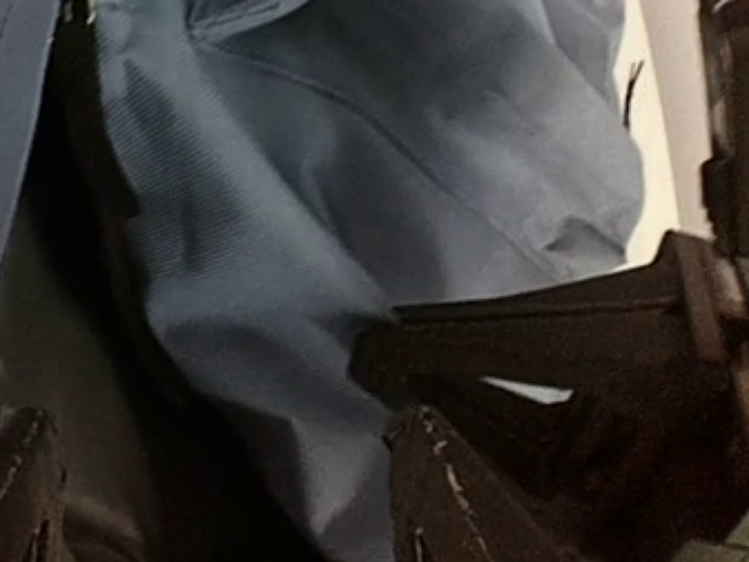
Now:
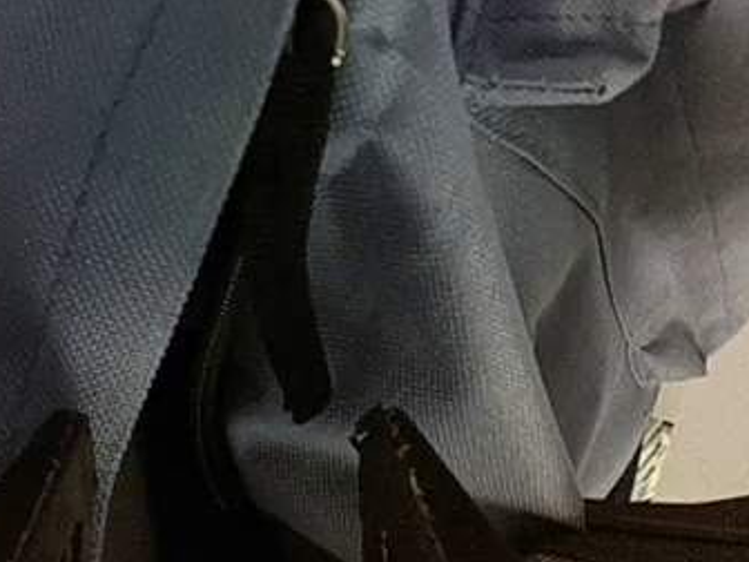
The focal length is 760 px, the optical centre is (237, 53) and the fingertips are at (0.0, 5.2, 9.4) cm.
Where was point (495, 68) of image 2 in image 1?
[215, 14]
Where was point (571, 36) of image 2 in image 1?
out of view
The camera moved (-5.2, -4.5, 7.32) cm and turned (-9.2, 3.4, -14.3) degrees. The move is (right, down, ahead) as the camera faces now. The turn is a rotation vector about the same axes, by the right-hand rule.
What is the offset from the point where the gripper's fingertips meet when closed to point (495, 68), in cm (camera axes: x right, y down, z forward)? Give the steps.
Same point in image 1: (215, 14)
Lens distortion: small
Without the rotation = (215, 14) rotated by (9.2, -3.4, 14.3) degrees = (195, -120)
Disparity in x = 195 - 495 = -300 px
Pixels from centre = 195 - 237 = -42 px
Depth = (focal length × move right - pixels from centre × move ahead) / disparity = (760 × (-5.2) - (-42) × 7.32) / (-300) = (-3952 - (-307.44)) / (-300) = -3644.56 / (-300) = 12.1 cm
Right of the camera ≈ 4.3 cm
Down from the camera ≈ 0.2 cm
Offset = (right, down, depth) - fingertips = (4.3, 0.2, 12.1) - (0.0, 5.2, 9.4) = (4.3, -5.0, 2.7) cm
Between the fingers? no
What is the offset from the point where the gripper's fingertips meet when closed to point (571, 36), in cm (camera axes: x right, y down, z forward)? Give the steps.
Same point in image 1: out of view, so can't triangulate
Estimated depth ≈ 11.4 cm
Right of the camera ≈ 5.4 cm
Down from the camera ≈ -0.3 cm
Offset = (right, down, depth) - fingertips = (5.4, -0.3, 11.4) - (0.0, 5.2, 9.4) = (5.4, -5.5, 2.0) cm
Between the fingers? no
